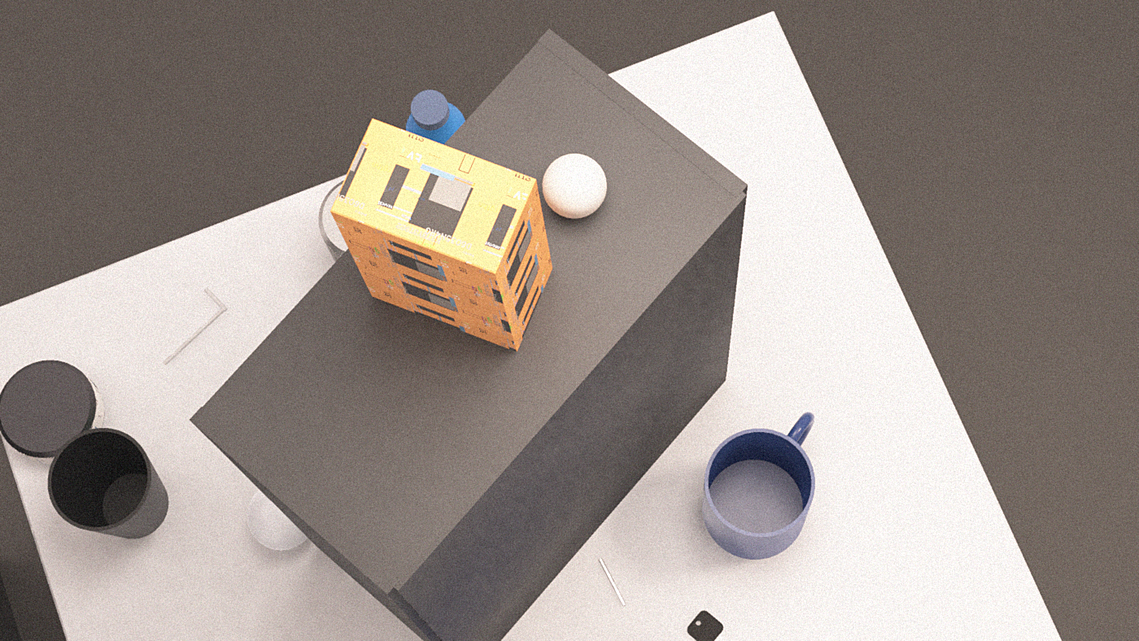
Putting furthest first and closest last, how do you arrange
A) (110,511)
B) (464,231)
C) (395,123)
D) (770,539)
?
(395,123), (110,511), (770,539), (464,231)

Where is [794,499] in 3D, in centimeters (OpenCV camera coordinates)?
(18.7, 14.9, 172.2)

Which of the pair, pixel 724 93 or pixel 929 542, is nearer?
pixel 929 542

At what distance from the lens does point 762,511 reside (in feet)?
5.645

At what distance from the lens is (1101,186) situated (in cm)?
264.3

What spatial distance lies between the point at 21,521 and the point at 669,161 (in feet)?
5.033

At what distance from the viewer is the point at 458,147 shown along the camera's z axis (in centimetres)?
130.8

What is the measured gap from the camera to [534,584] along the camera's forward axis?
5.406 ft

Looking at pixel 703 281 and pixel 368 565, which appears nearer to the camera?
pixel 368 565

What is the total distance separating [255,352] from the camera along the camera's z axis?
127.8cm

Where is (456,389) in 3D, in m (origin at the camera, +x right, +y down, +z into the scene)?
(-0.069, 0.042, 1.266)

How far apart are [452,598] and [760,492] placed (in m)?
0.408

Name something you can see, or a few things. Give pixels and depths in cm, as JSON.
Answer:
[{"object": "mug", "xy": [759, 490], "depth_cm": 172.5}, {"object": "cup", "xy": [107, 485], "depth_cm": 174.8}]

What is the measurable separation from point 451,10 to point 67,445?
1237mm

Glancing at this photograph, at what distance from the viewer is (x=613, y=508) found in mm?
1722

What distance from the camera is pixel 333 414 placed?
1265mm

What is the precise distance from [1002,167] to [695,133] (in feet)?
3.121

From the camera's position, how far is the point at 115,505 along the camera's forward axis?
5.732 ft
